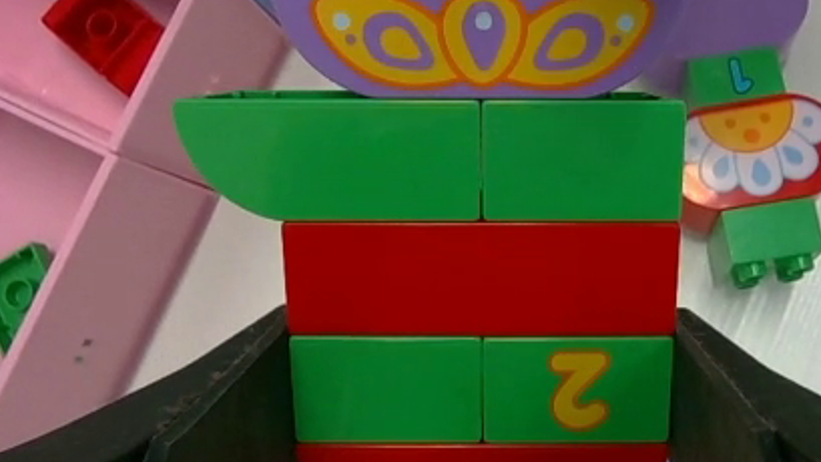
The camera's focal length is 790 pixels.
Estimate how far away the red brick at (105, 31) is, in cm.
33.3
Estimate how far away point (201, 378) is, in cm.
10.6
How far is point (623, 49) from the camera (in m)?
0.120
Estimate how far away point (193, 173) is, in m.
0.313
